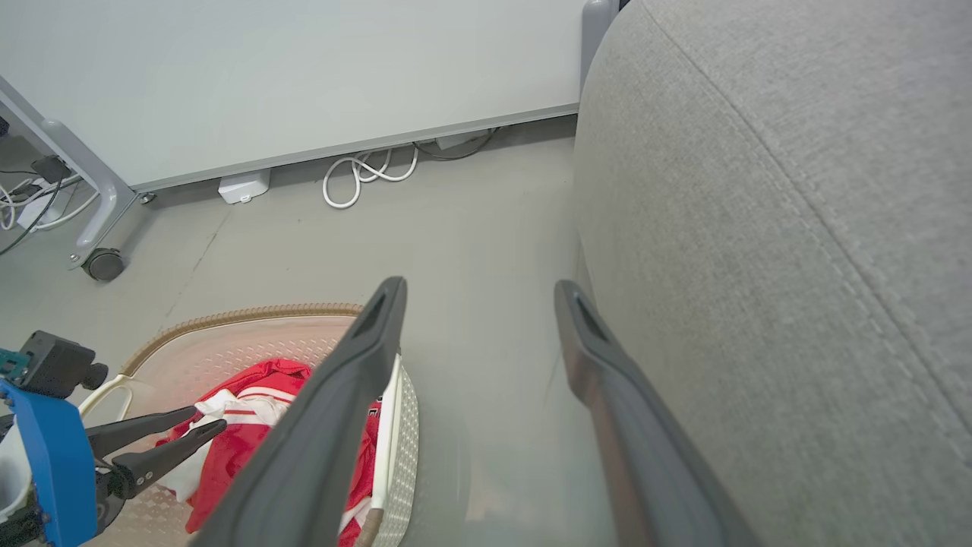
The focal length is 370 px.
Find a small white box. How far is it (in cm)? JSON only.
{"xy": [244, 185], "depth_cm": 76.0}
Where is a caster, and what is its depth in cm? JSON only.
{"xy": [102, 262], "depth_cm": 67.0}
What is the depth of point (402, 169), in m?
0.75
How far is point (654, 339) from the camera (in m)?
0.21
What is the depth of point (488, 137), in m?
0.75
